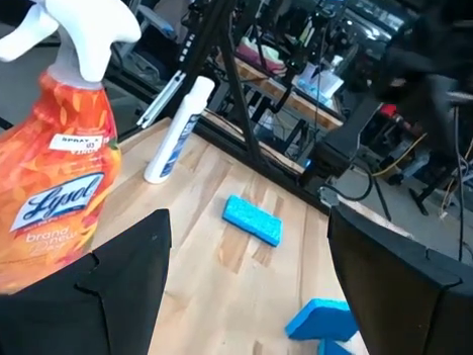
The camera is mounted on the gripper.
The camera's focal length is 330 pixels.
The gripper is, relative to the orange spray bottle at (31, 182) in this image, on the right.
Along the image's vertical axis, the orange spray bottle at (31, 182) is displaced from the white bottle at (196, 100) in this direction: down.
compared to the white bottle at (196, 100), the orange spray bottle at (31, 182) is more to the left in this shot.
